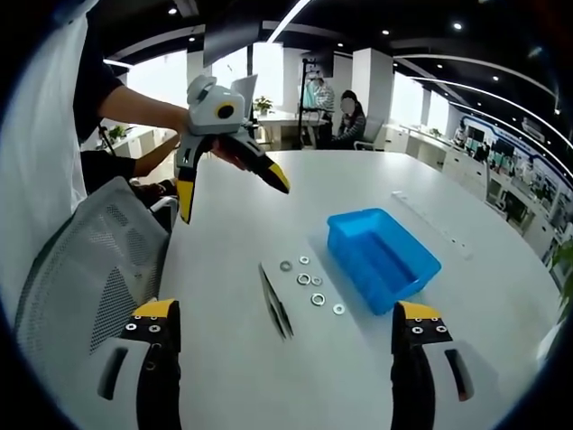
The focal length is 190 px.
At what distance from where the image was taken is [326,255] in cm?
30.0

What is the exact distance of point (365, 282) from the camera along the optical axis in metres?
0.23

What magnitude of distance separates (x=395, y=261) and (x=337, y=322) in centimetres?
15.6

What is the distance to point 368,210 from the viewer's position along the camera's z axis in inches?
12.66

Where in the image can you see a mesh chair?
(98,260)

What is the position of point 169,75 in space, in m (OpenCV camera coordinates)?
(-2.578, -3.081, 2.748)

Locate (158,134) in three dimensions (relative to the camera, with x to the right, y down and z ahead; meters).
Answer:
(-2.801, -1.781, 3.220)

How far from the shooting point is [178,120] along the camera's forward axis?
24.2cm

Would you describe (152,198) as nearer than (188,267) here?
No

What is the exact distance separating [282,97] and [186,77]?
2268mm

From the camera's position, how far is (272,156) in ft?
2.40

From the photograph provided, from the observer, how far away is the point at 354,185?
1.736ft

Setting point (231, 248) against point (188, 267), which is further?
point (231, 248)

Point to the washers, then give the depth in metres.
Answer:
[307, 279], 0.260 metres

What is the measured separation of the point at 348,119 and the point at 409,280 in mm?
2011

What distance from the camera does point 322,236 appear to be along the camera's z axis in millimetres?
341

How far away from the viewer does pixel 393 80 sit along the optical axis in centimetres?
338.0

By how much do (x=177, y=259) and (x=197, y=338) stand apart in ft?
0.48

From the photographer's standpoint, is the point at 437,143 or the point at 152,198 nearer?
the point at 152,198
